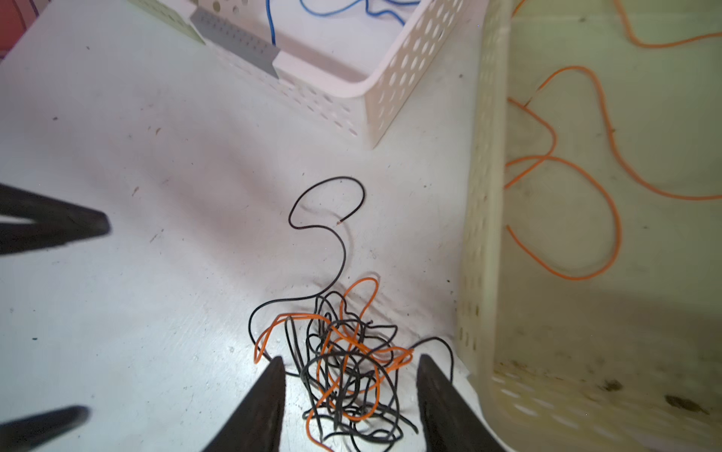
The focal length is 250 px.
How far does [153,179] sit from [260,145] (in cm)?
11.7

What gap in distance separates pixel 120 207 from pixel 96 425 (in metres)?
0.18

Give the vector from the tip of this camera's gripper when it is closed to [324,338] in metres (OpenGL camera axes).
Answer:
(-0.016, -0.030, -0.097)

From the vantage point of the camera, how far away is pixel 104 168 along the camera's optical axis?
272 mm

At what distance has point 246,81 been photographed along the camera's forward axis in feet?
0.86

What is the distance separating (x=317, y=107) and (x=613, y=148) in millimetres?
221

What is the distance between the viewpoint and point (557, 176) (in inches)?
7.37

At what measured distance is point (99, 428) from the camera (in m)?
0.21

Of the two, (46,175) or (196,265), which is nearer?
(196,265)

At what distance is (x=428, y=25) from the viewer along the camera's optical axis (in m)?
0.17

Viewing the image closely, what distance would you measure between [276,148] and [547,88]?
0.765ft

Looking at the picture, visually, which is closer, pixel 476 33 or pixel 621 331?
pixel 621 331

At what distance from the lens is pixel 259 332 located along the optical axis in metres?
0.20

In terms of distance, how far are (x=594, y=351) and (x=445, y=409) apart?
0.545 feet

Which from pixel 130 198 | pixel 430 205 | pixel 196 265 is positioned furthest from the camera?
pixel 130 198

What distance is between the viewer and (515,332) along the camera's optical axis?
0.17 m

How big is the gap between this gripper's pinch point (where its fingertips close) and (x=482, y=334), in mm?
59

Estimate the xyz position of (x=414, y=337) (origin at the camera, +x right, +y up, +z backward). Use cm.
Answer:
(5.0, -7.7, -18.4)

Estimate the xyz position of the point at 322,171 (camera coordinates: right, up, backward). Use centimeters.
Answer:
(-2.2, 4.4, -22.6)

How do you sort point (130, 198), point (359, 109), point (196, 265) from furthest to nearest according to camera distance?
point (130, 198)
point (196, 265)
point (359, 109)

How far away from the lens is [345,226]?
0.692ft

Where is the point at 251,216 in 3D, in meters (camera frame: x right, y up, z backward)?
(-0.086, 0.007, -0.229)

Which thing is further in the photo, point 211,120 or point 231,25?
point 211,120

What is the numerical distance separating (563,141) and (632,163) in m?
0.04

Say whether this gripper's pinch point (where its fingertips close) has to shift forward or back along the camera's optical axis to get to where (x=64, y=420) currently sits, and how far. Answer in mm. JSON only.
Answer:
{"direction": "back", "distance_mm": 17}

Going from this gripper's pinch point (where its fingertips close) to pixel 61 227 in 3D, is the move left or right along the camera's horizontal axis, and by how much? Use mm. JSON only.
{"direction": "left", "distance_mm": 119}

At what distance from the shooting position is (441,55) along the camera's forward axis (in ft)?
0.75
